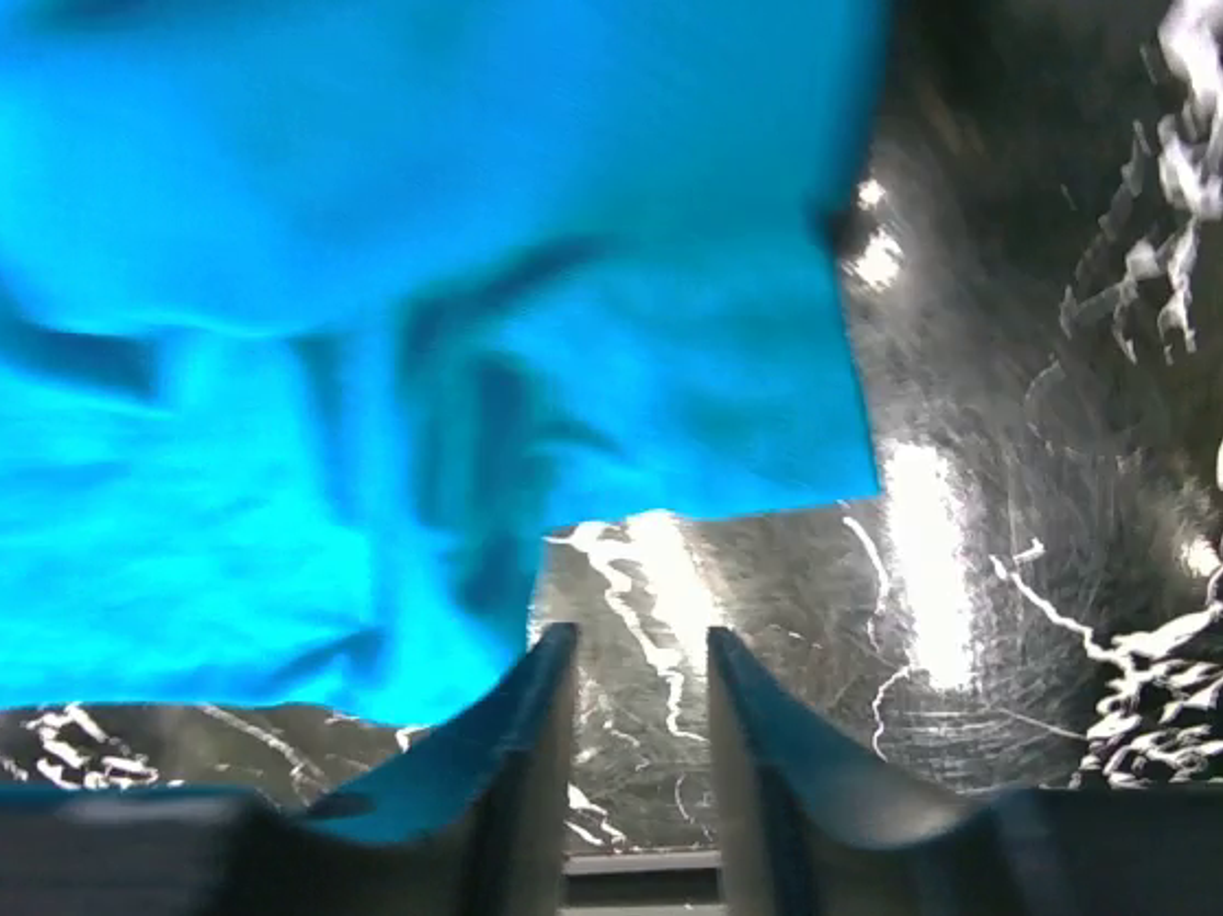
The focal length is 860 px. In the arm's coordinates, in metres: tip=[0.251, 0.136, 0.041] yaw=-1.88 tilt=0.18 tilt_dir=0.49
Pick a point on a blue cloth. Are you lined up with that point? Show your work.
Blue cloth: at (340, 296)
Going straight down, the gripper lands at: (661, 516)
Offset right in the picture ≈ -0.048 m
Offset up in the picture ≈ 0.054 m
Picture right, in the arm's axes = (cos(yaw), sin(yaw)) = (cos(-1.88), sin(-1.88)) = (-0.304, -0.953)
Picture up, in the arm's axes = (-sin(yaw), cos(yaw)) = (0.953, -0.304)
Move = offset right × picture right + offset up × picture up = -0.048 × (-0.304, -0.953) + 0.054 × (0.953, -0.304) = (0.066, 0.029) m
Goal = tip + move = (0.251, 0.136) + (0.066, 0.029) = (0.317, 0.165) m
Length of the move = √(0.066² + 0.029²) = 0.072 m
Lined up (within 0.02 m)? 0.072 ≥ 0.02, so no
